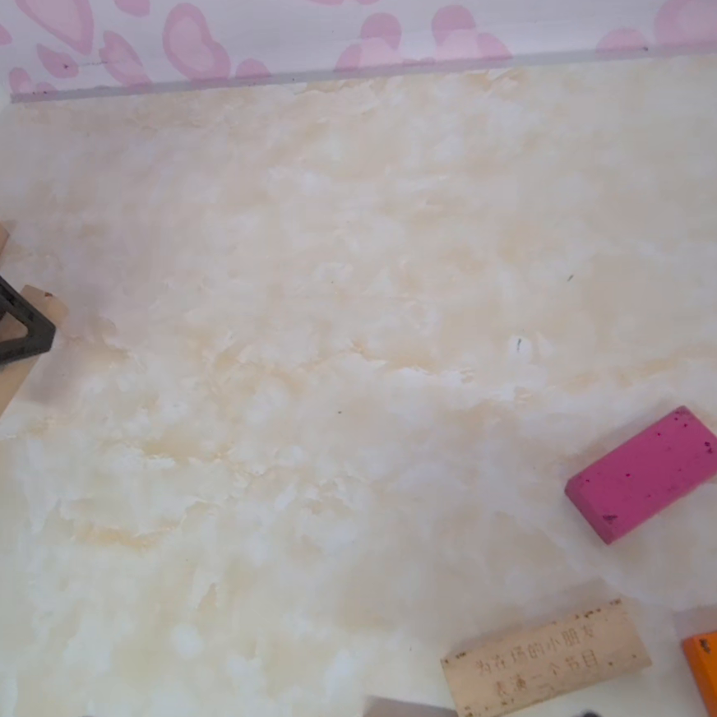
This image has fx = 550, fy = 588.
**Question:** Looking at this photo's reflection in a mirror, which side of the picture is the red block seen at (674, 455) on, right or left?
**Answer:** Left.

**Question:** If this image were displayed mirrored, would the red block seen at (674, 455) show up on the left or right half?
**Answer:** Left.

